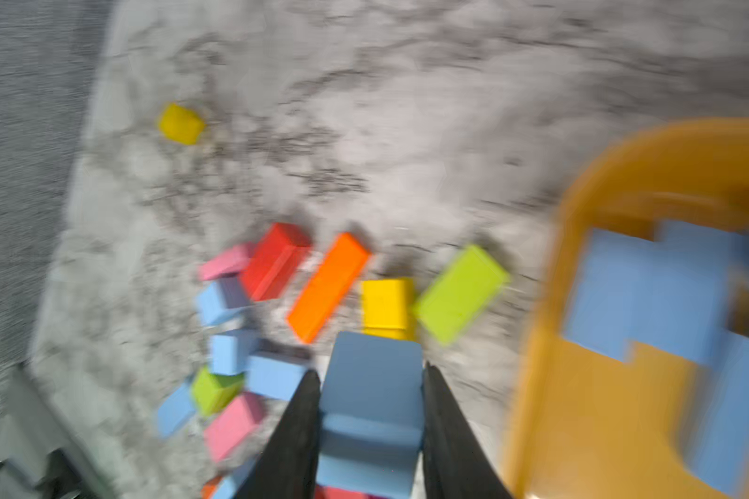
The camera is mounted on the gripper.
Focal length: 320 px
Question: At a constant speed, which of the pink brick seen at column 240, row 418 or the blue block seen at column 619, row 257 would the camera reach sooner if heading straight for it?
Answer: the blue block

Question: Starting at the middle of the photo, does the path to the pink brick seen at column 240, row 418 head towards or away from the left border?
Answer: towards

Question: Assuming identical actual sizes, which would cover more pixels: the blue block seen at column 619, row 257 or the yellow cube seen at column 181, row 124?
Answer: the blue block

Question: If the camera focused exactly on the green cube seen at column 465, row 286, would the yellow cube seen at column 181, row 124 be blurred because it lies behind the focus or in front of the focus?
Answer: behind the focus

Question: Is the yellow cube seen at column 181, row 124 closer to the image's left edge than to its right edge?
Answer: yes

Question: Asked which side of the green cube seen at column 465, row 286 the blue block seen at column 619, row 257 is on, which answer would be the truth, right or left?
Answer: right

